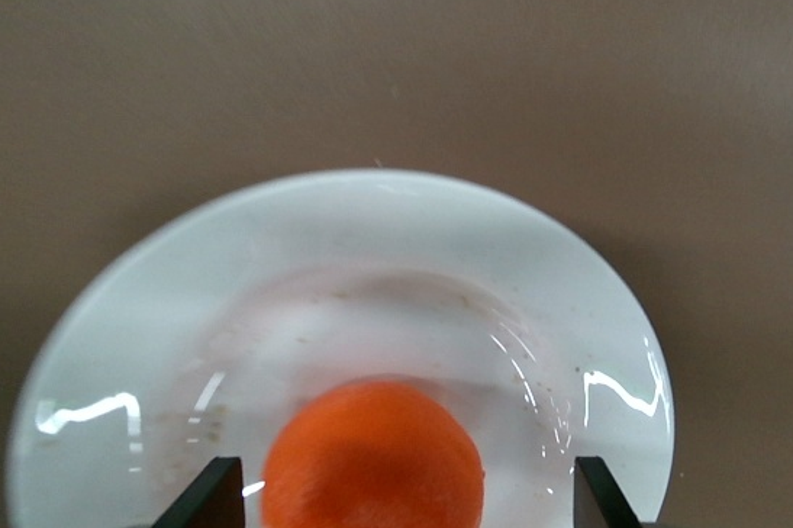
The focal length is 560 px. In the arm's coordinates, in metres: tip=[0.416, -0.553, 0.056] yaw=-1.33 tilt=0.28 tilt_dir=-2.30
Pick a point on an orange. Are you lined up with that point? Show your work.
Orange: at (373, 486)
Going straight down, the gripper lands at: (405, 444)
Offset right in the image ≈ -0.011 m
Offset up in the image ≈ -0.006 m
Image right, in the arm's axes = (cos(yaw), sin(yaw)) = (cos(-1.33), sin(-1.33)) = (0.238, -0.971)
Image up, in the arm's axes = (-sin(yaw), cos(yaw)) = (0.971, 0.238)
Move = offset right × image right + offset up × image up = -0.011 × (0.238, -0.971) + (-0.006) × (0.971, 0.238) = (-0.008, 0.009) m
New position = tip + move = (0.416, -0.553) + (-0.008, 0.009) = (0.408, -0.544) m
Length of the move = √((-0.008)² + 0.009²) = 0.012 m
Lined up (within 0.02 m)? 0.012 < 0.02, so yes
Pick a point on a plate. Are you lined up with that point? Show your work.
Plate: at (138, 324)
Going straight down, the gripper lands at: (405, 444)
Offset right in the image ≈ -0.083 m
Offset up in the image ≈ 0.034 m
Image right, in the arm's axes = (cos(yaw), sin(yaw)) = (cos(-1.33), sin(-1.33)) = (0.238, -0.971)
Image up, in the arm's axes = (-sin(yaw), cos(yaw)) = (0.971, 0.238)
Move = offset right × image right + offset up × image up = -0.083 × (0.238, -0.971) + 0.034 × (0.971, 0.238) = (0.013, 0.089) m
New position = tip + move = (0.416, -0.553) + (0.013, 0.089) = (0.429, -0.464) m
Length of the move = √(0.013² + 0.089²) = 0.090 m
Lined up (within 0.02 m)? 0.090 ≥ 0.02, so no
